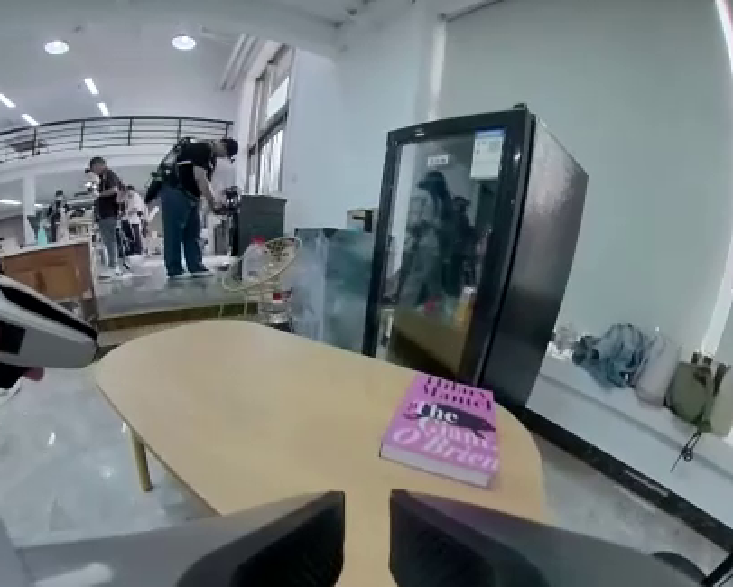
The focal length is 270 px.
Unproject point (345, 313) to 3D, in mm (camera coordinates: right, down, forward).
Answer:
(-134, 125, 1758)

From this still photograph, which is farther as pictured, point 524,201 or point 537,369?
point 537,369

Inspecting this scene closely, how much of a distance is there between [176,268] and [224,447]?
3199 millimetres

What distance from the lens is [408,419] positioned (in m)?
0.379

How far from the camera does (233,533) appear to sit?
0.178ft

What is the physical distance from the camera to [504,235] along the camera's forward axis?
52.9 centimetres

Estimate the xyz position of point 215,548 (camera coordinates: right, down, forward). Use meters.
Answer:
(-0.041, 0.066, 0.047)

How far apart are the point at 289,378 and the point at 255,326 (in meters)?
0.373

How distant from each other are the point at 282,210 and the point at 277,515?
3.108 metres

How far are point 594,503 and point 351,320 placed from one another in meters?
1.615

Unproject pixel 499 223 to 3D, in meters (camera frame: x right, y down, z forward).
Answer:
(0.268, -0.151, 0.536)

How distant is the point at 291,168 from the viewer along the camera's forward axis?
3.432m

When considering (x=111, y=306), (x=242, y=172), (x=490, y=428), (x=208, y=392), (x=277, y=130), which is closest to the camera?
(x=490, y=428)

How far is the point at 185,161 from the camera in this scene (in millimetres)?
2613

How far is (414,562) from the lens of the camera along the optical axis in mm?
68

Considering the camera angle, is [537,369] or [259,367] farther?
[537,369]

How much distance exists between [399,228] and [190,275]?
10.110ft

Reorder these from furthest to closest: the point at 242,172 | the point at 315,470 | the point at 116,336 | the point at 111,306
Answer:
the point at 242,172, the point at 111,306, the point at 116,336, the point at 315,470

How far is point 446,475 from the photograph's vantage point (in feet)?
0.974

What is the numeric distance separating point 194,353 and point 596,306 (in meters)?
1.603

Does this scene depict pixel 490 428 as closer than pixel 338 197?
Yes

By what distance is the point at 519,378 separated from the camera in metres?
0.719

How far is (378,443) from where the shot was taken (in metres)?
0.360
